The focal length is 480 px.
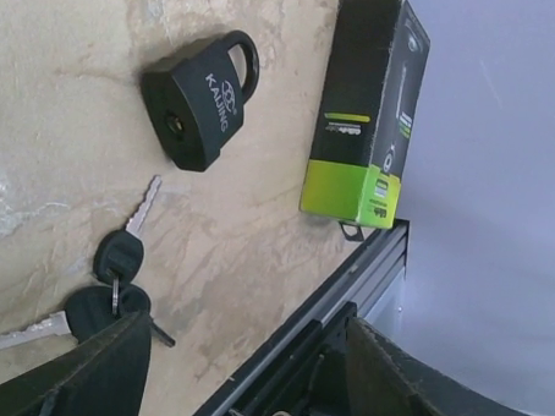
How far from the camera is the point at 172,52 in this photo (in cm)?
25.8

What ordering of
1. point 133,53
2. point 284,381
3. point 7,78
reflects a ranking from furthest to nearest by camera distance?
point 284,381
point 133,53
point 7,78

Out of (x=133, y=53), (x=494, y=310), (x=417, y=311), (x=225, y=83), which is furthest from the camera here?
(x=417, y=311)

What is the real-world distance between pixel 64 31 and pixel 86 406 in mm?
170

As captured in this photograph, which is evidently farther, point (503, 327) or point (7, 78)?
point (503, 327)

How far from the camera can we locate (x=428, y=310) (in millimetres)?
721

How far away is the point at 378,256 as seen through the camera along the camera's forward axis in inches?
23.62

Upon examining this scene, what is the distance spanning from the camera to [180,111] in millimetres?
238

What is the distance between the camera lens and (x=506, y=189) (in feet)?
1.975

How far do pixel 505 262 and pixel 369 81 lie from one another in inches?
14.95

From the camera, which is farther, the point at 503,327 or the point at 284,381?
the point at 503,327

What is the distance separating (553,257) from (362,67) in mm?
392

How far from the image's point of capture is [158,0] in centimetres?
24.4

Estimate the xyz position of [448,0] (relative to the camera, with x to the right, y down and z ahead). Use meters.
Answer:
(0.196, -0.237, 0.563)

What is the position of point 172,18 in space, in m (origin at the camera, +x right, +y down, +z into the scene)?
(-0.054, -0.098, 0.254)

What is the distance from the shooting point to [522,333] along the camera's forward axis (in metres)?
0.657

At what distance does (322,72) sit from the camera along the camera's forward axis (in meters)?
0.404

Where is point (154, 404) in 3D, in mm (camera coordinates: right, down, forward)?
(-77, 123, 290)

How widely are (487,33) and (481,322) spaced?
1.279 feet

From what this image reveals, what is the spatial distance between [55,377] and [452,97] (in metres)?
0.595

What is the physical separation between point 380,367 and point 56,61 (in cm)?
18.2

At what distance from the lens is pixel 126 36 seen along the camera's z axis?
0.757ft

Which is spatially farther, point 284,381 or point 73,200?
point 284,381
